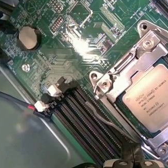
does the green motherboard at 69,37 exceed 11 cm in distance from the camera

yep

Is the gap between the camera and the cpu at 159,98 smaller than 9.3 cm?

nope

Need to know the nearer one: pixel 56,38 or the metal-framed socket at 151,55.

The metal-framed socket at 151,55, I think.

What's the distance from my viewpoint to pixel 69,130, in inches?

7.4 in.

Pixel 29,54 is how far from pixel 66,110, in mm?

They're about 62 mm apart.

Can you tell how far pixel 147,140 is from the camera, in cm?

Around 15.3 cm.

